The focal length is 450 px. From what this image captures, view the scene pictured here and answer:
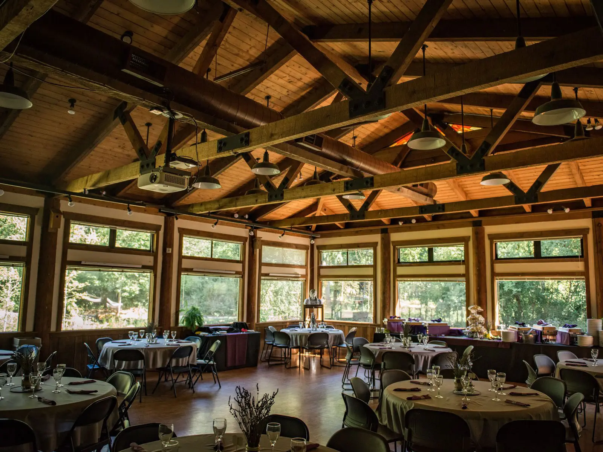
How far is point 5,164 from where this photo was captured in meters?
8.25

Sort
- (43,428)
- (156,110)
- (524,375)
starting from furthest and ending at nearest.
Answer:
(524,375)
(156,110)
(43,428)

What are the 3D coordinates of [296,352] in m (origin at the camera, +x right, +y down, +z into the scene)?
(-0.14, 3.84, 13.53)

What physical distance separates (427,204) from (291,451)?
8.81 meters

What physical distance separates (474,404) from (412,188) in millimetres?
6038

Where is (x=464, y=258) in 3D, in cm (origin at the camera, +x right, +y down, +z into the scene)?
(442, 88, 1207)

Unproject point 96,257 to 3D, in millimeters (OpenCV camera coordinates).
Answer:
(-4414, 686, 9617)

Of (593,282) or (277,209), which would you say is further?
(277,209)

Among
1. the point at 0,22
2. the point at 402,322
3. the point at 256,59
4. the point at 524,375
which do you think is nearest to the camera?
the point at 0,22

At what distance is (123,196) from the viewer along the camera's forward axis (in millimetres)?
10094

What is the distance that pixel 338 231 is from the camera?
1470 cm

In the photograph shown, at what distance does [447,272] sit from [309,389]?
576 centimetres

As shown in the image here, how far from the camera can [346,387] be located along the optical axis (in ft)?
28.6

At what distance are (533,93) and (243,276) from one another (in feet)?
30.1

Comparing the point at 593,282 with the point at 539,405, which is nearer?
the point at 539,405

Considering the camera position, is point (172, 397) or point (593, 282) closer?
point (172, 397)

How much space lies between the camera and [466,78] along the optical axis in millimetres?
3689

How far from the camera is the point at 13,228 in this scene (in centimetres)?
854

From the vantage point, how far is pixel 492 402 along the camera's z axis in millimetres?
4293

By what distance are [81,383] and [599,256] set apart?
1071 centimetres

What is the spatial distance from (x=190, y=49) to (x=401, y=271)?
358 inches

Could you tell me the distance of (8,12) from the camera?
279 centimetres

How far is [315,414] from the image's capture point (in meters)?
6.70
